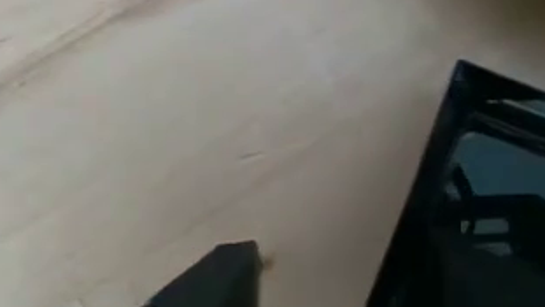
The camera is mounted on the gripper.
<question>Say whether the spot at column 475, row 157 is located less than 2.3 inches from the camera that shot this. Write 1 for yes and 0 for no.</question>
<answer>0</answer>
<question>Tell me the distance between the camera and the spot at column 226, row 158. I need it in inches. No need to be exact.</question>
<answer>The depth is 5 inches.</answer>
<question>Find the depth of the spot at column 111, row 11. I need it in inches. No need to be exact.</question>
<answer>Close to 5 inches.</answer>
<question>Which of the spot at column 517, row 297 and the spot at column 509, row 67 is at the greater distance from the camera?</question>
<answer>The spot at column 509, row 67 is the farther one.</answer>
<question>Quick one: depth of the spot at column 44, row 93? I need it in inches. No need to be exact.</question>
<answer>About 5 inches from the camera.</answer>
